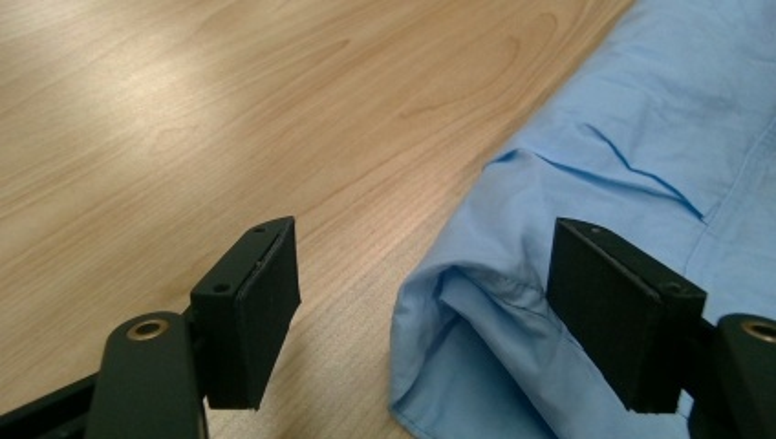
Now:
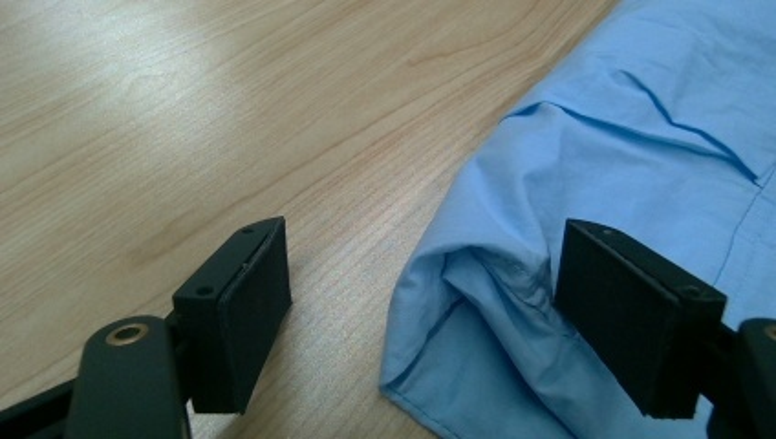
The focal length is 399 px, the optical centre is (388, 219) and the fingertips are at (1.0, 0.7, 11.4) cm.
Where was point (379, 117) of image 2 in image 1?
[376, 166]
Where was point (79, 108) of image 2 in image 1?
[113, 159]
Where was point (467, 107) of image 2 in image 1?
[453, 155]
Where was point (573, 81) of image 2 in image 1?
[545, 132]
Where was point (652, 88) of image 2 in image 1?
[612, 139]
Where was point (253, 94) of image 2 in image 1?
[265, 145]
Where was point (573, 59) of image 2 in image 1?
[544, 113]
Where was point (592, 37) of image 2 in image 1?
[561, 92]
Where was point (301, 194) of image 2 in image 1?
[308, 236]
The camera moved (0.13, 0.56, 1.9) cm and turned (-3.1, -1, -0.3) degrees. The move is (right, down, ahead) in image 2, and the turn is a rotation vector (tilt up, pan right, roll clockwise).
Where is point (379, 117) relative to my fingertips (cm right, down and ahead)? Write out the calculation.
Match in image 1: (376, 166)
Lens distortion: small
Without the rotation = (376, 166) rotated by (3.1, 1, 0.3) degrees = (383, 144)
Parallax in y = 144 − 117 = 27 px
Pixels from centre = 144 − 219 = -75 px
Depth = (focal length × move down − pixels from centre × move ahead) / parallax = (399 × 0.56 − (-75) × 1.9) / 27 = (223.44 − (-142.5)) / 27 = 365.94 / 27 = 13.6 cm
Right of the camera = (x − centre x) × depth / focal length = (379 − 388) × 13.6 / 399 = -0.3 cm
Down from the camera = (y − centre y) × depth / focal length = (117 − 219) × 13.6 / 399 = -3.5 cm
Offset = (right, down, depth) − fingertips = (-0.3, -3.5, 13.6) − (1.0, 0.7, 11.4) = (-1.3, -4.2, 2.2) cm
Between the fingers? no
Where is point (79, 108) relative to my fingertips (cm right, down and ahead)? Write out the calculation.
Match in image 1: (113, 159)
Lens distortion: small
Without the rotation = (113, 159) rotated by (3.1, 1, 0.3) degrees = (121, 136)
Parallax in x = 121 − 79 = 42 px
Pixels from centre = 121 − 388 = -267 px
Depth = (focal length × move right − pixels from centre × move ahead) / parallax = (399 × 0.13 − (-267) × 1.9) / 42 = (51.87 − (-507.3)) / 42 = 559.17 / 42 = 13.3 cm
Right of the camera = (x − centre x) × depth / focal length = (79 − 388) × 13.3 / 399 = -10.3 cm
Down from the camera = (y − centre y) × depth / focal length = (108 − 219) × 13.3 / 399 = -3.7 cm
Offset = (right, down, depth) − fingertips = (-10.3, -3.7, 13.3) − (1.0, 0.7, 11.4) = (-11.3, -4.4, 1.9) cm
Between the fingers? no
